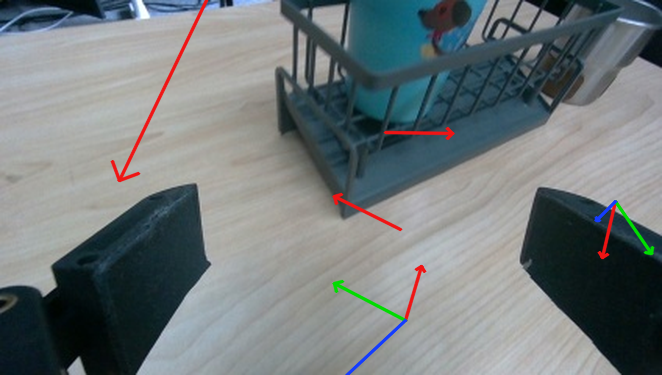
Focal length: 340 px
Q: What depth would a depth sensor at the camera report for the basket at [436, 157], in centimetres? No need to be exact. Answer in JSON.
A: {"answer_cm": 25}
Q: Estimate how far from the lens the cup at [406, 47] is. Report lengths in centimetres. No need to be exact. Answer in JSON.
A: {"answer_cm": 17}
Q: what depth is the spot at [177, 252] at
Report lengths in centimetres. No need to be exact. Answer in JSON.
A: {"answer_cm": 8}
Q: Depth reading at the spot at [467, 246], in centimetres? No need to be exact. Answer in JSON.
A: {"answer_cm": 22}
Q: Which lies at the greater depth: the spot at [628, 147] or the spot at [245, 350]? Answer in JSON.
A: {"answer": "spot at [628, 147]"}
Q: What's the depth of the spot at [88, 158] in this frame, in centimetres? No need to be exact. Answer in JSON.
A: {"answer_cm": 23}
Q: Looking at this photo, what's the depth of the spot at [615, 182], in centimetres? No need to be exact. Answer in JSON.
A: {"answer_cm": 27}
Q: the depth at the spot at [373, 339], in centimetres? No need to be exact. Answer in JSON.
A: {"answer_cm": 17}
